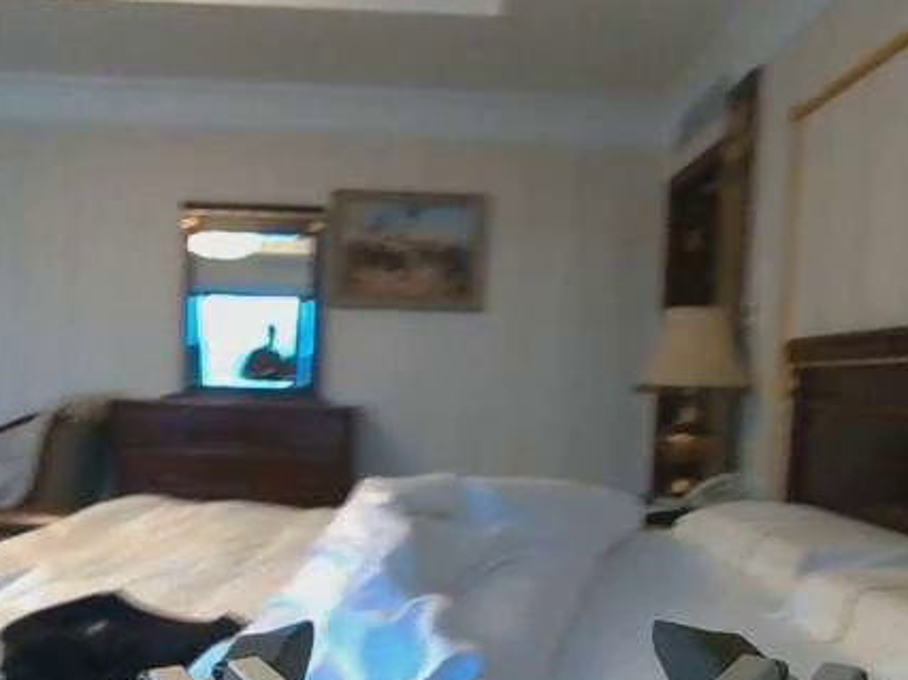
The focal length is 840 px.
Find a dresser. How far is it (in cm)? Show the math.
Location: (192, 448)
Opposite edges: (114, 445), (353, 456)
Apparent span = √((353 - 114)² + (456 - 445)²) = 239 px
Physical span ≈ 111.6 cm
Depth = focal length × physical span / apparent span = 840 × 111.6 / 239 = 392.2 cm
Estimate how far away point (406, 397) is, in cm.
442.0
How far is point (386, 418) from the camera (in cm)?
442.6
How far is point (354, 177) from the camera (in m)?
4.32
